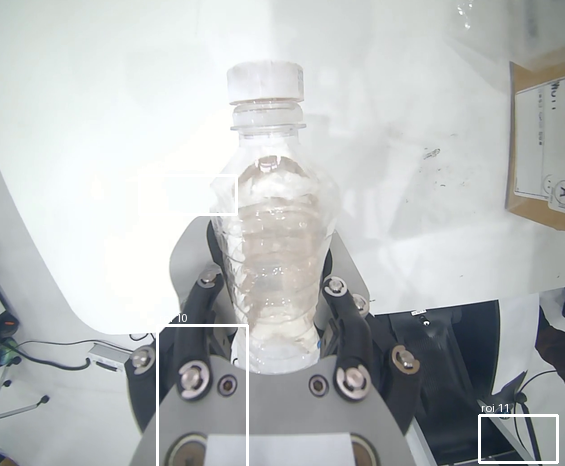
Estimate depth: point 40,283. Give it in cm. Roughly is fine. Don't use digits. Ninety-seven centimetres
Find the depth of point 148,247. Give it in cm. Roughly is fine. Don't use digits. Twenty-two centimetres
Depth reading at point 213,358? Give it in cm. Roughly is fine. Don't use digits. Six centimetres
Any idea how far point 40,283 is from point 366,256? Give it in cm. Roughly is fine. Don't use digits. One hundred fifty-three centimetres
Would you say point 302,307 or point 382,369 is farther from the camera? Point 302,307
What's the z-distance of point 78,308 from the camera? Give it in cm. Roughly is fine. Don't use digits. Twenty-six centimetres
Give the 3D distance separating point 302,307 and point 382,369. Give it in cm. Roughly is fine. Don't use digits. Five centimetres
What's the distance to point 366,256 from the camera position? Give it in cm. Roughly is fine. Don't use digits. Twenty centimetres
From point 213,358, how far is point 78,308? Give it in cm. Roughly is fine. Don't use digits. Thirty-two centimetres
